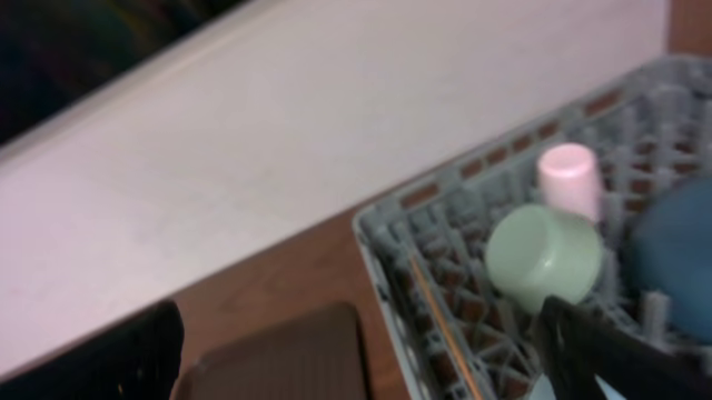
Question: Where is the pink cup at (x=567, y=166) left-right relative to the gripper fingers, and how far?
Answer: right: 23.9 centimeters

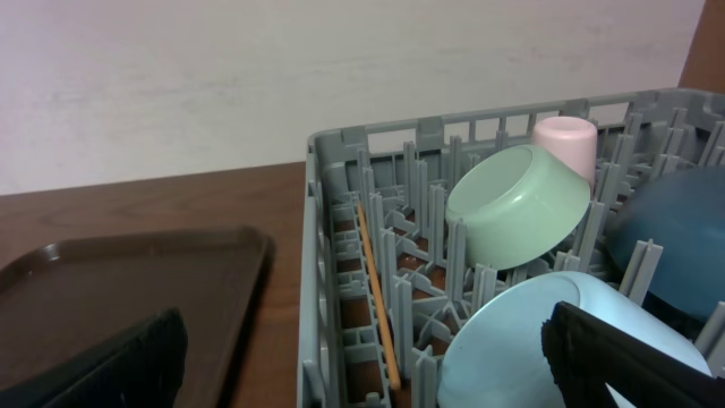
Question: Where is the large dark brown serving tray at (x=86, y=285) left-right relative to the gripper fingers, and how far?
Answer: left: 30.7 centimeters

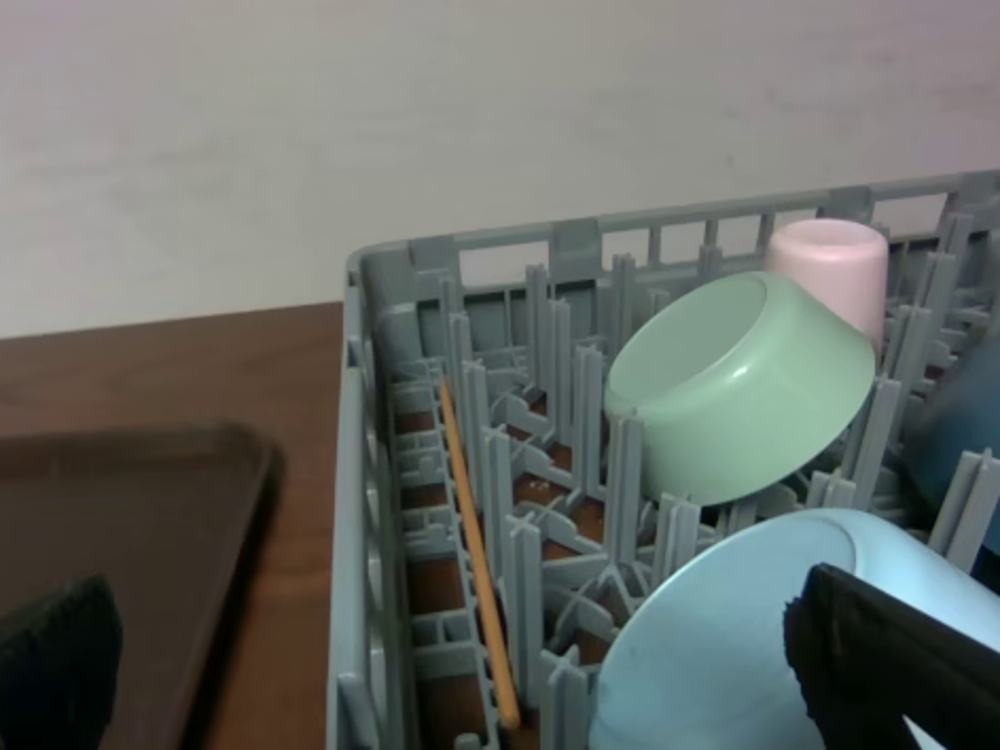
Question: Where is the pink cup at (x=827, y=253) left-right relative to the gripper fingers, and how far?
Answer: right: 19.5 centimeters

